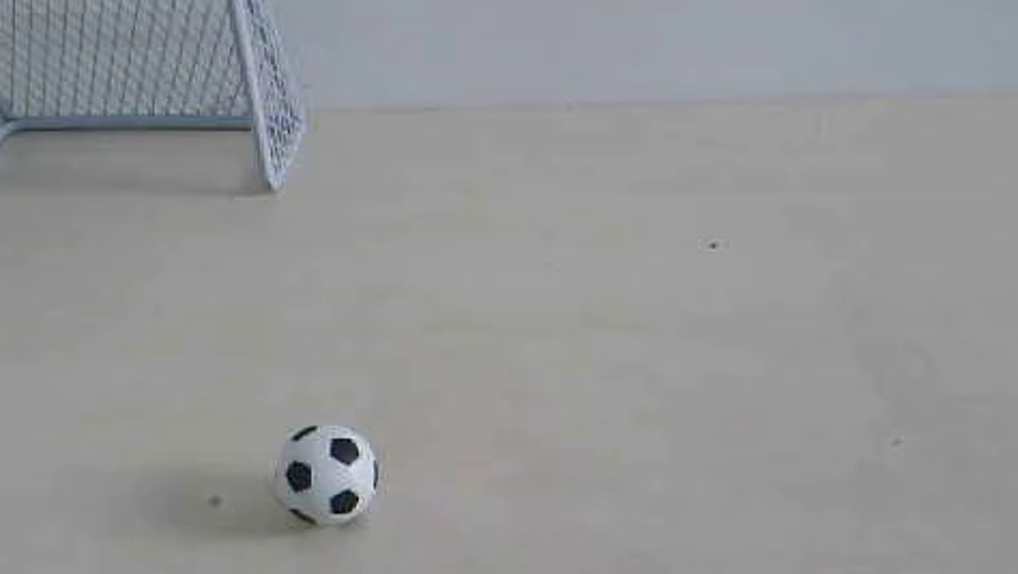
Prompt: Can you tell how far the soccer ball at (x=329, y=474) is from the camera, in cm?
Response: I'd estimate 35.4 centimetres.

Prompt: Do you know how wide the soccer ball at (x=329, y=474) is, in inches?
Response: The soccer ball at (x=329, y=474): about 1.4 inches.

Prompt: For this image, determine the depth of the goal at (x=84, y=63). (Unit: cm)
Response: Looks like 65.0 centimetres.

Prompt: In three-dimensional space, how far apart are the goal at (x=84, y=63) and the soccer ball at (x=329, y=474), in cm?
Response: Estimated: 41.7 centimetres.

